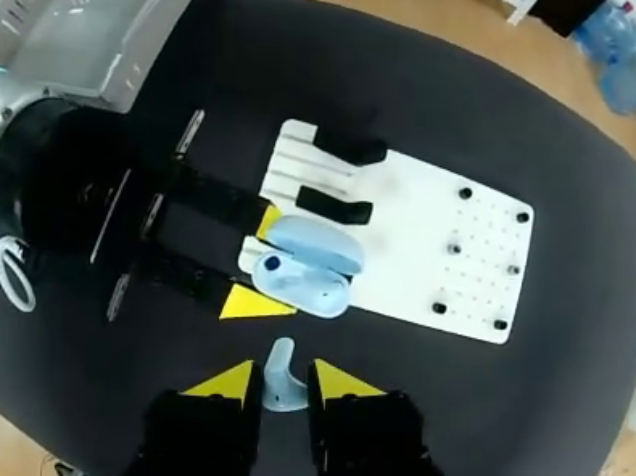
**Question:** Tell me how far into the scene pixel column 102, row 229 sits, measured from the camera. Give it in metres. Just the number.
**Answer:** 0.150

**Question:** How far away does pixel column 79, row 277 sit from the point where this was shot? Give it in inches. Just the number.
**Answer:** 12.1

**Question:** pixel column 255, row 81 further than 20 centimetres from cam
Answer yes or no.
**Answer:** yes

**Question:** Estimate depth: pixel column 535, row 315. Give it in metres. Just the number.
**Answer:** 0.332

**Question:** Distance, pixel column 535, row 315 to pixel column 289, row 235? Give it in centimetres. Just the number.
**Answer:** 33.3

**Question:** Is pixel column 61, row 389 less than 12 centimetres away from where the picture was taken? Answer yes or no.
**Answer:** no

